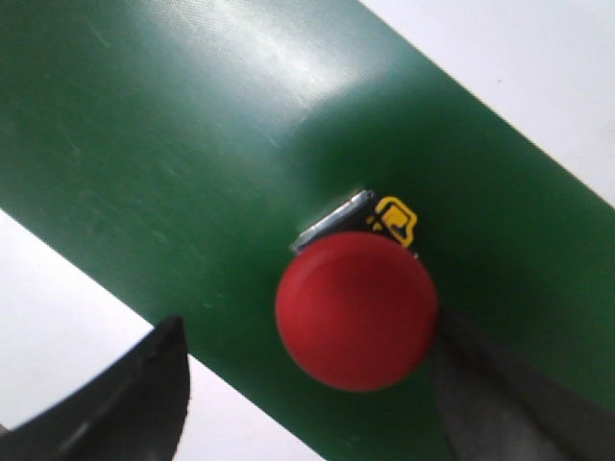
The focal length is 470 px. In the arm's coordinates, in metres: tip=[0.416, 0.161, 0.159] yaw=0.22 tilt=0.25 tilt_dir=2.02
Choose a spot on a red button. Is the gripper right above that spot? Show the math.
Red button: pixel (357, 300)
Where the gripper would land: (316, 349)
Offset right in the picture ≈ 0.010 m
Offset up in the picture ≈ 0.013 m
Picture right, in the arm's axes = (cos(yaw), sin(yaw)) = (cos(0.22), sin(0.22)) = (0.976, 0.218)
Picture up, in the arm's axes = (-sin(yaw), cos(yaw)) = (-0.218, 0.976)
Move = offset right · picture right + offset up · picture up = 0.010 · (0.976, 0.218) + 0.013 · (-0.218, 0.976) = (0.007, 0.015) m
New position = tip + move = (0.416, 0.161) + (0.007, 0.015) = (0.423, 0.176) m
Length of the move = √(0.007² + 0.015²) = 0.017 m
Lined up (within 0.02 m)? 0.017 < 0.02, so yes
